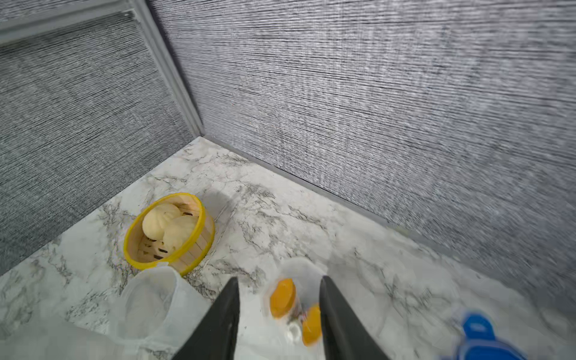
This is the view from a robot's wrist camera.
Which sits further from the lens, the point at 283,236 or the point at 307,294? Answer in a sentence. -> It's the point at 283,236.
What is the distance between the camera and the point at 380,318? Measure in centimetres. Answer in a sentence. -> It's about 30.2 cm away.
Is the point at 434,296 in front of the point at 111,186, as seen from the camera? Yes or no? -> yes
